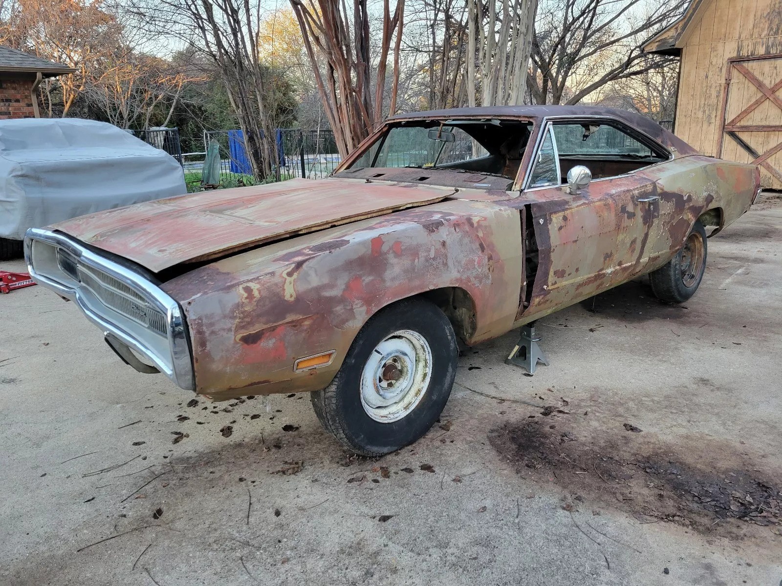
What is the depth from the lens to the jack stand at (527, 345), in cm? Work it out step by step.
Edge pixels: (533, 321), (527, 374)
True span parallel to the image plane ≈ 35.0 cm
Span in the image = √((533 − 527)² + (374 − 321)²) = 53 px
Focal length ≈ 580 px
Depth = focal length × true span ÷ span in the image = 580 × 35.0 ÷ 53 = 383.0 cm
